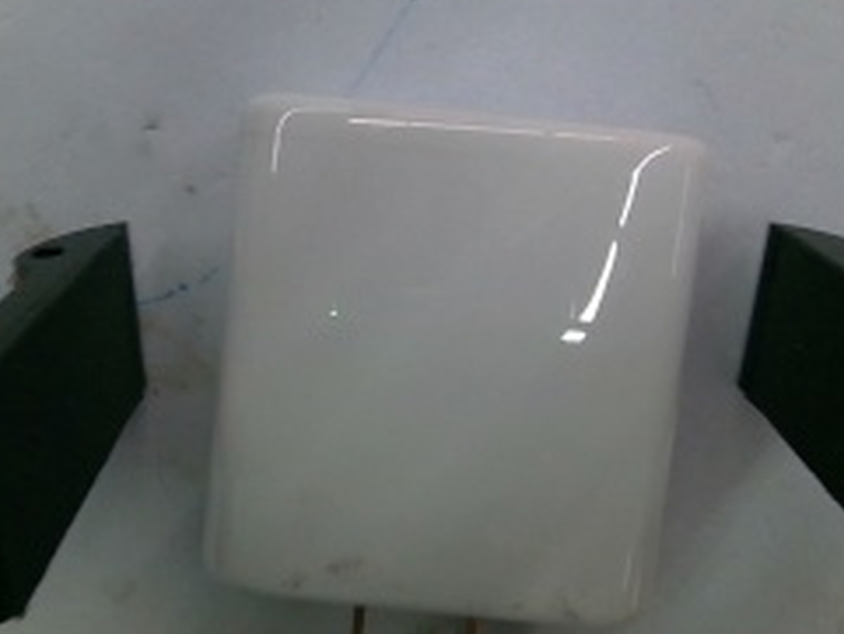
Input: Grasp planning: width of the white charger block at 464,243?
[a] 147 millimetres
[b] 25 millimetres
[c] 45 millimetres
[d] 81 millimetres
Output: c
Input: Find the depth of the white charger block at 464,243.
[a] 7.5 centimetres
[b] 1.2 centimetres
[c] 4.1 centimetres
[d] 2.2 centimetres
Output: a
